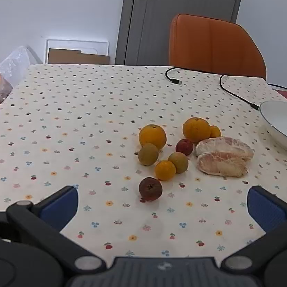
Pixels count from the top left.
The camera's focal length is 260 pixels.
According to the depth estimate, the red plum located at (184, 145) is 37 cm from the camera.
